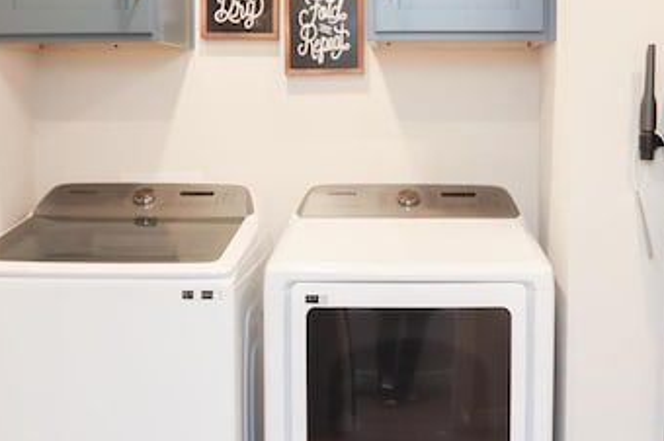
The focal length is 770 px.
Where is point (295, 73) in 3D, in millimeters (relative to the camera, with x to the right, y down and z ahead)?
(-113, -471, 2451)

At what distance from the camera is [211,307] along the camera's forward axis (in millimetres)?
1945

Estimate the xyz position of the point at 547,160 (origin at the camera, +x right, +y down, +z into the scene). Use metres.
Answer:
(0.64, -0.18, 2.25)

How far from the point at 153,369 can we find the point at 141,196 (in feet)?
2.25

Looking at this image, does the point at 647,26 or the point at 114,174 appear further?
the point at 114,174

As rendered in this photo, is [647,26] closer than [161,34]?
Yes

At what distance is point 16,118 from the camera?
2486 millimetres

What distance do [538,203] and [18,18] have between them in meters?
1.65

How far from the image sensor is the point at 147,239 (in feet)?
7.15

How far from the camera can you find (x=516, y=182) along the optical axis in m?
2.44

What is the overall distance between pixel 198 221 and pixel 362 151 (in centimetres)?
56

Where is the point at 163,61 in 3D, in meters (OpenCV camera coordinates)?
(-0.54, -0.52, 2.52)

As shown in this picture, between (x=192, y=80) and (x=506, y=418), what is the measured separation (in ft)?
4.65

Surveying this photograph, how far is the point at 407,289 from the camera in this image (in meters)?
1.85

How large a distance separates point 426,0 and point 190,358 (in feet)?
3.67

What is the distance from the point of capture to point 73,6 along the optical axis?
222 centimetres

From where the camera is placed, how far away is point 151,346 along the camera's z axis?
196 cm

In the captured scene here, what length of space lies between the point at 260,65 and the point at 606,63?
44.2 inches

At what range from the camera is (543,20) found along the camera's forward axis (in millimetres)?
2044

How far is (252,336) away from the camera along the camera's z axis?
2.21 m
